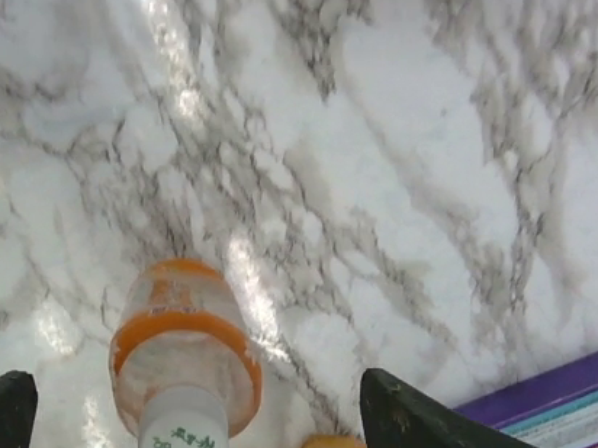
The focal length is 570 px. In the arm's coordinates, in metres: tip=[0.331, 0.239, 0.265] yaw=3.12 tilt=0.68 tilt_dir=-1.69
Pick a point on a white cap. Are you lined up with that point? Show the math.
White cap: pixel (183, 421)
Going straight down, the gripper lands at: (185, 316)
Offset right in the picture ≈ -0.003 m
Offset up in the picture ≈ -0.021 m
Picture right, in the arm's axes = (cos(yaw), sin(yaw)) = (cos(3.12), sin(3.12)) = (-1.000, 0.022)
Picture up, in the arm's axes = (-sin(yaw), cos(yaw)) = (-0.022, -1.000)
Move = offset right × picture right + offset up × picture up = -0.003 × (-1.000, 0.022) + (-0.021) × (-0.022, -1.000) = (0.003, 0.021) m
Target = tip + move = (0.331, 0.239) + (0.003, 0.021) = (0.334, 0.260) m
Length of the move = √(0.003² + 0.021²) = 0.021 m
Lined up (within 0.02 m)? 0.021 ≥ 0.02, so no
